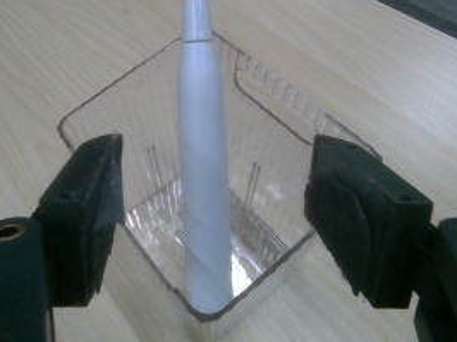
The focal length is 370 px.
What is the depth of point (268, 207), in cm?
22.8
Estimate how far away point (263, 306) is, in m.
0.215
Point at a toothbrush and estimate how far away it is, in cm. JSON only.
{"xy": [203, 188], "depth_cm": 17.6}
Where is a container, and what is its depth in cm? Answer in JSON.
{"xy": [265, 145], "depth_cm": 19.4}
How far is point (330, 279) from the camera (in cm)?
22.2
